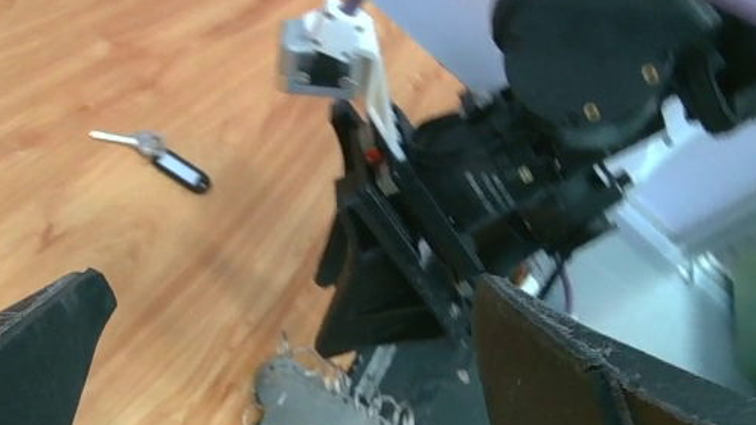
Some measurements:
how far ahead of the gripper tips is the key at pixel (148,142) along its axis
A. 0.255m
B. 2.467m
C. 1.157m
D. 0.543m
A
For alignment with the key at pixel (148,142), what lateral step should the arm take?
A. 0.100m right
B. 0.100m left
B
